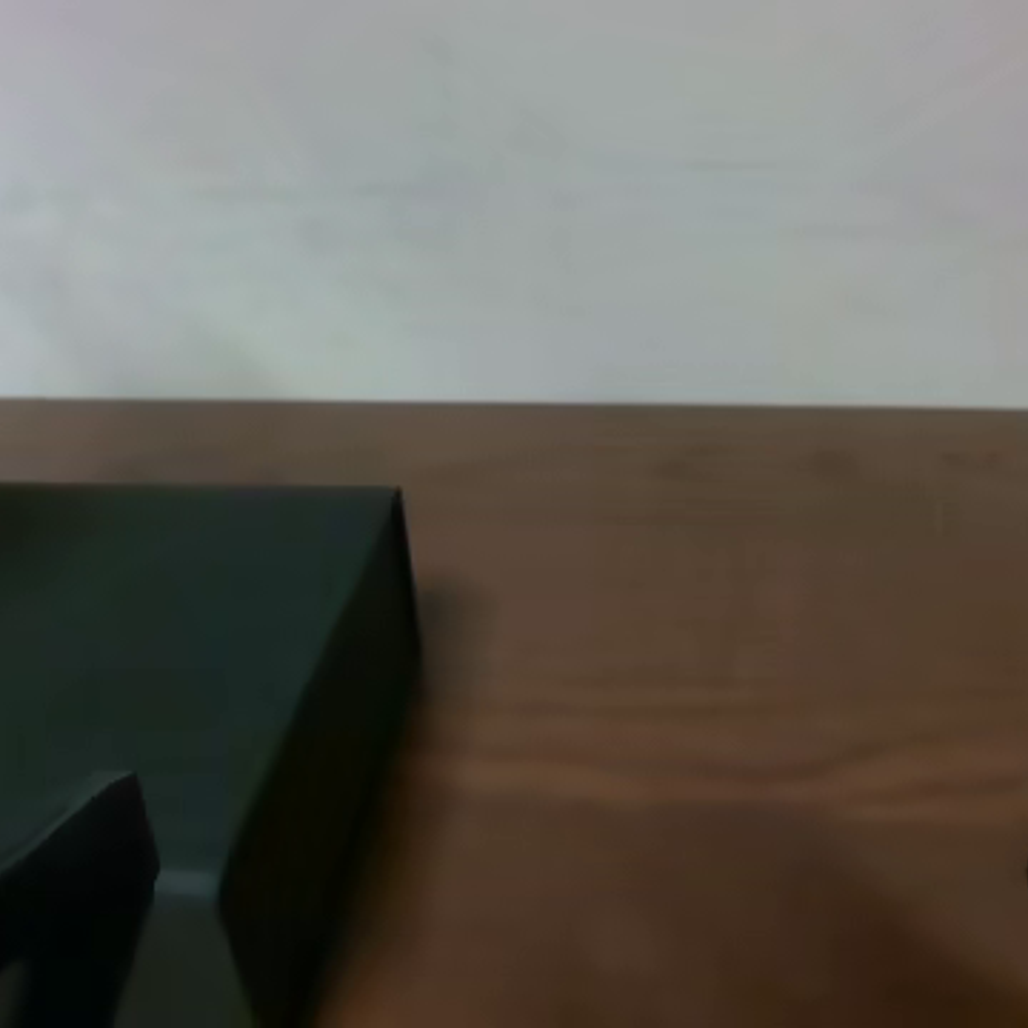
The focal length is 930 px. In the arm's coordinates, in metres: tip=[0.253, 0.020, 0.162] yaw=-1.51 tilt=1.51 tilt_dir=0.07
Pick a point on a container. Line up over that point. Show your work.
Container: pixel (21, 658)
Where the gripper would land: below the image
Gap right in the image: about -0.170 m
Gap up in the image: about 0.147 m
Image right, in the arm's axes = (cos(yaw), sin(yaw)) = (cos(-1.51), sin(-1.51)) = (0.061, -0.998)
Image up, in the arm's axes = (-sin(yaw), cos(yaw)) = (0.998, 0.061)
Move = gap right * image right + gap up * image up = -0.170 * (0.061, -0.998) + 0.147 * (0.998, 0.061) = (0.136, 0.179) m
Goal = tip + move = (0.253, 0.020) + (0.136, 0.179) = (0.389, 0.199) m
Distance to move = sqrt(0.136^2 + 0.179^2) = 0.225 m
Lined up to begin with (within 0.02 m)? 0.225 >= 0.02, so no
